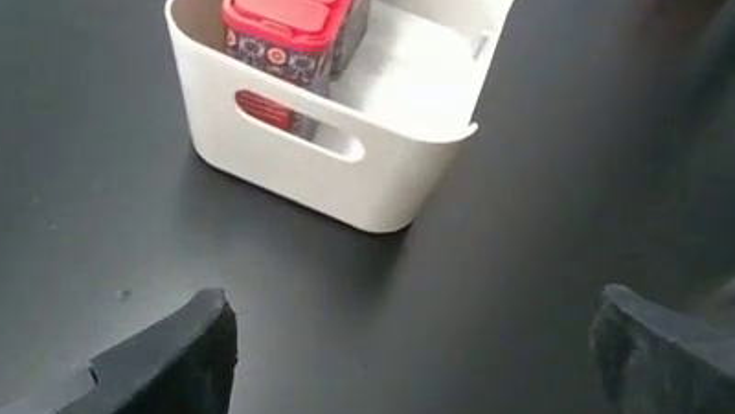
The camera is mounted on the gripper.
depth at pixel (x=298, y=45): 25 cm
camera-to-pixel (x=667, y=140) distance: 40 cm
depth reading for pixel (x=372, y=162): 25 cm
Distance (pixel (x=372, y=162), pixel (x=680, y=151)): 25 cm
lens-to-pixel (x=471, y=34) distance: 39 cm
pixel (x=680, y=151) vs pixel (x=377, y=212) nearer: pixel (x=377, y=212)
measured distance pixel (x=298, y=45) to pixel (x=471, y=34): 18 cm
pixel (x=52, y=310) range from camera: 24 cm
